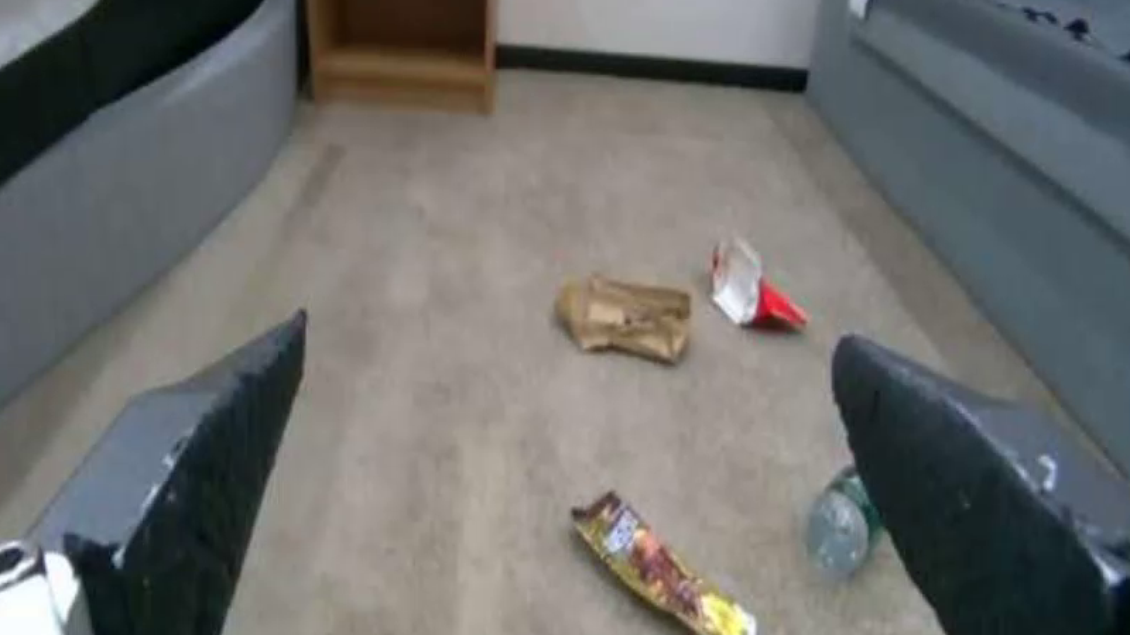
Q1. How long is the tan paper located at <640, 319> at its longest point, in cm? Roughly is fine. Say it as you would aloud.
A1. eighteen centimetres

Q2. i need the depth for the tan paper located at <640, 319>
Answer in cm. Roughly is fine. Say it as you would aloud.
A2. ninety-three centimetres

